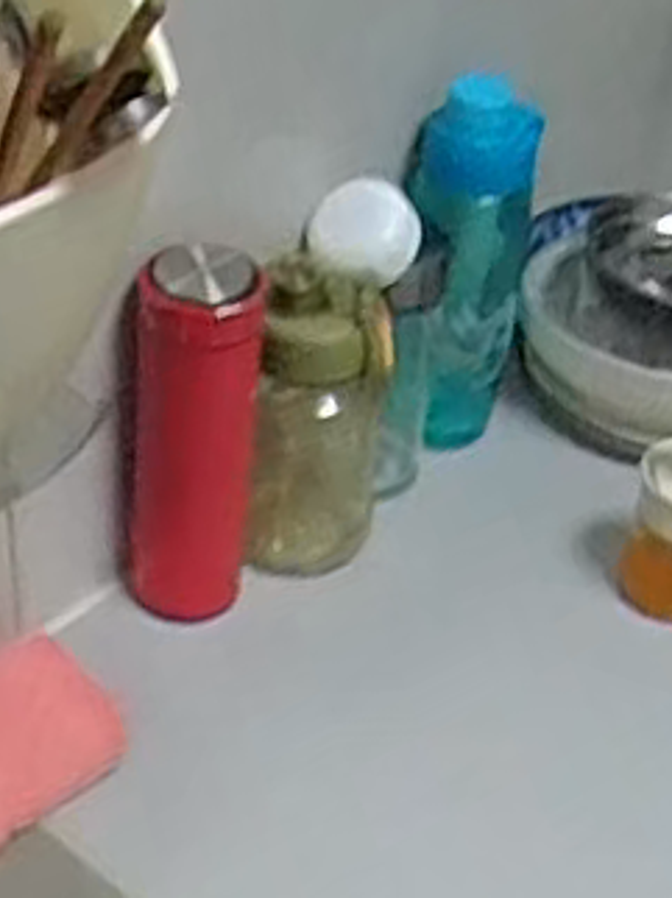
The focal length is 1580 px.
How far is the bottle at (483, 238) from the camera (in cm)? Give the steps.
Endpoints: (483, 71), (428, 448)
Real span: about 23.8 cm
Apparent span = sqrt((483 - 428)^2 + (448 - 71)^2) = 381 px
Depth = focal length * real span / apparent span = 1580 * 23.8 / 381 = 98.7 cm
